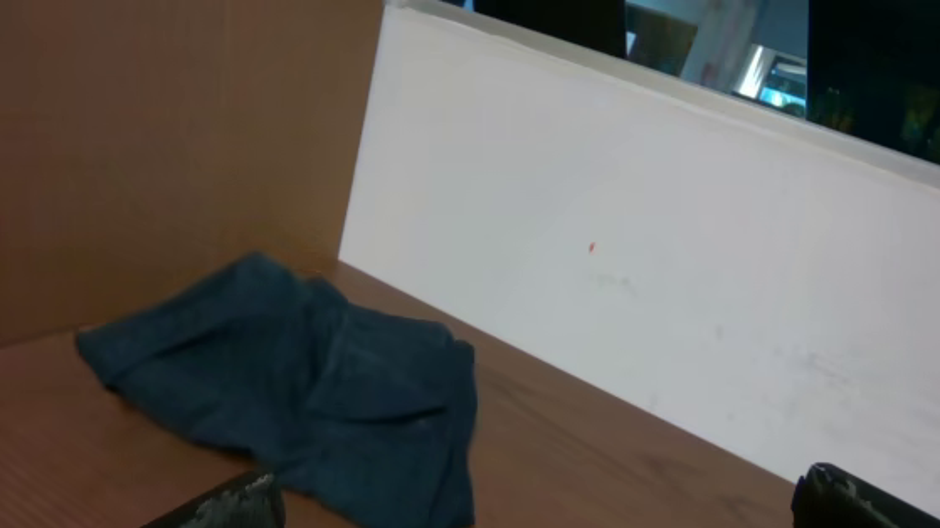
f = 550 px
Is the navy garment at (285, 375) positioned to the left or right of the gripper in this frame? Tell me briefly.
Left, I think.
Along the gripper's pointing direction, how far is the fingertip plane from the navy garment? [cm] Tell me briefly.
I'd say 32.1 cm.
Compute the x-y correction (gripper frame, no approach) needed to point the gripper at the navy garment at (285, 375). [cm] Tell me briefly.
It's 22.0 cm to the left and 18.9 cm down.
